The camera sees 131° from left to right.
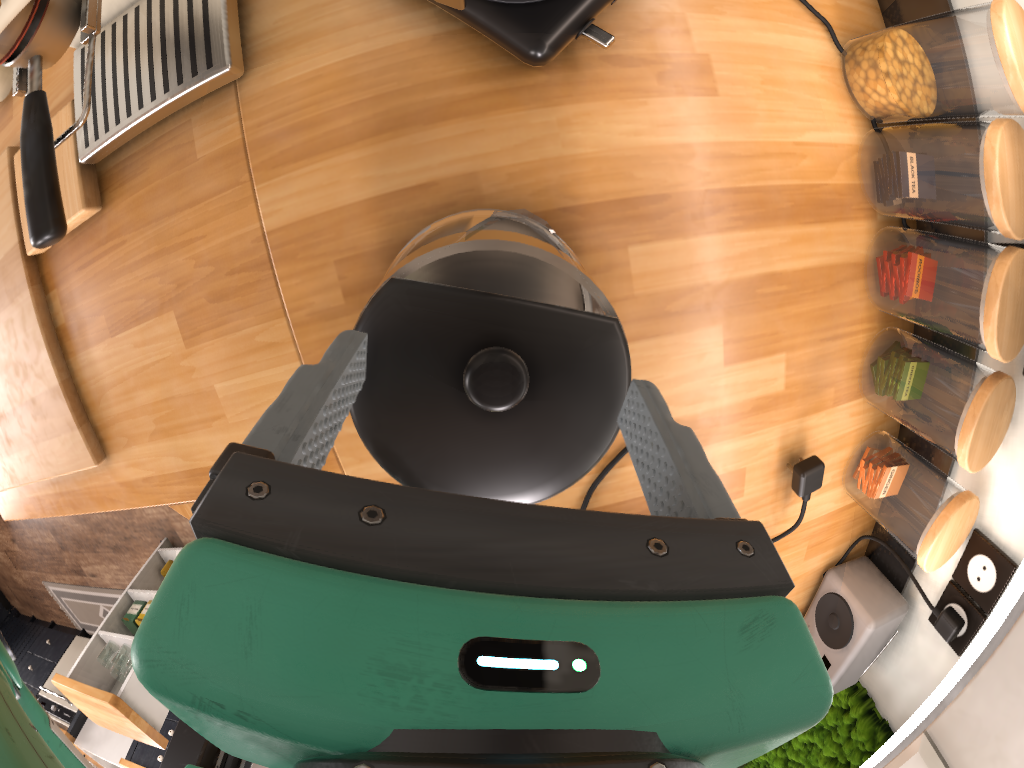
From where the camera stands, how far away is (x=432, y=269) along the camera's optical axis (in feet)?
1.04

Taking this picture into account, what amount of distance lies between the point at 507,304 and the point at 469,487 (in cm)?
8.4

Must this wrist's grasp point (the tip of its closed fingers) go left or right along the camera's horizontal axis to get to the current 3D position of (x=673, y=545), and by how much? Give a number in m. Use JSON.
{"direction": "right", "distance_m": 0.035}

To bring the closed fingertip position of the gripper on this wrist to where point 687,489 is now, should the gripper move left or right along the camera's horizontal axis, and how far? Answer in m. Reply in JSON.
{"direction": "right", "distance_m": 0.052}

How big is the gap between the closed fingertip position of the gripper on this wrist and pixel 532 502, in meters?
0.07

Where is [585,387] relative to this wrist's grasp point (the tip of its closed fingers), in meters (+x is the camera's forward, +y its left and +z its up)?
(0.019, -0.035, -0.004)

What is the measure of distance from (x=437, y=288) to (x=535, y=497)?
105 millimetres

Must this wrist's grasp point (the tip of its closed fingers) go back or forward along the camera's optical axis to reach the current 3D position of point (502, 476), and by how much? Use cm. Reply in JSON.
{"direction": "forward", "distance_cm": 3.2}

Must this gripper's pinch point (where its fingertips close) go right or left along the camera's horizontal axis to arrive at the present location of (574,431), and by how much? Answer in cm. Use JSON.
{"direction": "right", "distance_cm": 3.2}

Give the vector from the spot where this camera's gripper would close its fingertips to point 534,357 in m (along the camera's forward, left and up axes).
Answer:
(0.013, -0.014, 0.008)

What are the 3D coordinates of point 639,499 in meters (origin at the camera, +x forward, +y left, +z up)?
(0.446, -0.134, -0.121)

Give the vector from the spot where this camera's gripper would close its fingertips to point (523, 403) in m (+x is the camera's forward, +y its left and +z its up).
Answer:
(0.018, -0.010, -0.010)

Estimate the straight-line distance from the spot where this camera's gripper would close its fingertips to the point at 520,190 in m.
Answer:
0.23

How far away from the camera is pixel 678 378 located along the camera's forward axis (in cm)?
39.9

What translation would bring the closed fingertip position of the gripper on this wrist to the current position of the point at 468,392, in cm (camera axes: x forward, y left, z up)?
(-0.4, 1.1, -0.5)

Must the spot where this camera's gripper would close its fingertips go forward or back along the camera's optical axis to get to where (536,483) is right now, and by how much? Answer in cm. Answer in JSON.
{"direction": "forward", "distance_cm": 3.6}

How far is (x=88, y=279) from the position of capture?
317mm

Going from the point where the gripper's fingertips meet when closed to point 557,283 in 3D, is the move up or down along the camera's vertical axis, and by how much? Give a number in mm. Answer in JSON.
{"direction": "up", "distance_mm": 73}

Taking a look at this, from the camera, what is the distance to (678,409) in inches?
16.16

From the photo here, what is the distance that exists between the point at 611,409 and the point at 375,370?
0.332 feet
